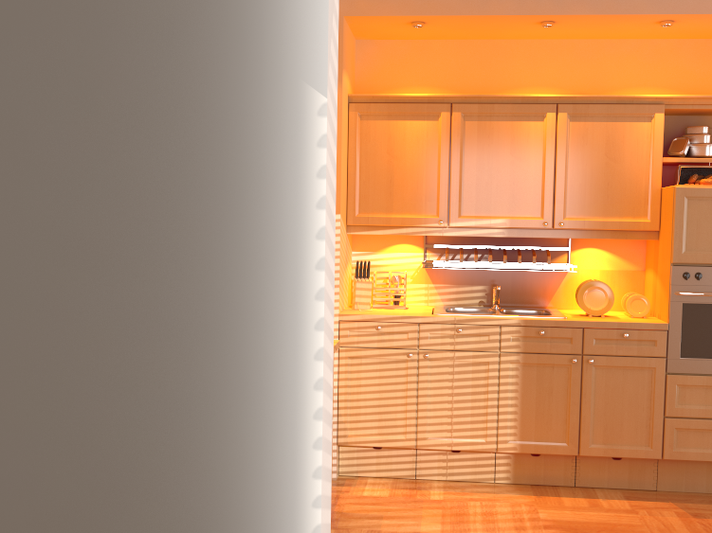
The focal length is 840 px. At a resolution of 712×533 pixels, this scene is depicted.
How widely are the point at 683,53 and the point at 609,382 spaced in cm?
204

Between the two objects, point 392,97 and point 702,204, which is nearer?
point 702,204

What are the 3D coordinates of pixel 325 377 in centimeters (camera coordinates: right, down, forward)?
(-4, 15, 116)

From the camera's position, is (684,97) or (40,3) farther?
(684,97)

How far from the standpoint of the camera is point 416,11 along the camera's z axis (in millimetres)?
4593

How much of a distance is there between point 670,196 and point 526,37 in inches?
51.6

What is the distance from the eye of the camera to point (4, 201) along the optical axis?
1175 mm

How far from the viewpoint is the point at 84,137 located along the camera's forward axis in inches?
45.6

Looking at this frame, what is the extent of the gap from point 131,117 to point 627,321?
3905 mm

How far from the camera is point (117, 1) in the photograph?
3.75 ft

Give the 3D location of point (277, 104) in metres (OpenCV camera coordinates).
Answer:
(-0.10, -0.22, 1.13)

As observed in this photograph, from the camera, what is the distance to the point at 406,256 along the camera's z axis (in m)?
5.26

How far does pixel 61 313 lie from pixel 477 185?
12.8ft

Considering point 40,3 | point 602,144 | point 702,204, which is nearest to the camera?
point 40,3

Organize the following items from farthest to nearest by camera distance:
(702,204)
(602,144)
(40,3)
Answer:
(602,144), (702,204), (40,3)

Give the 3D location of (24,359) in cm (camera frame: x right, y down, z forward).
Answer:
(-47, 13, 118)

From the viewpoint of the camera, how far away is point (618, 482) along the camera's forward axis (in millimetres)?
4687

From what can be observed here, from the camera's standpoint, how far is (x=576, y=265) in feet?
16.9

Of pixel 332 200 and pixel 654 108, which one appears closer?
pixel 332 200

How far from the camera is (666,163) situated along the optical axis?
4.86 m

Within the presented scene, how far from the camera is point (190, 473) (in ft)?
3.83

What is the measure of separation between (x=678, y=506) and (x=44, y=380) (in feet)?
13.2

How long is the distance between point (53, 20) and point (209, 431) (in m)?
0.60
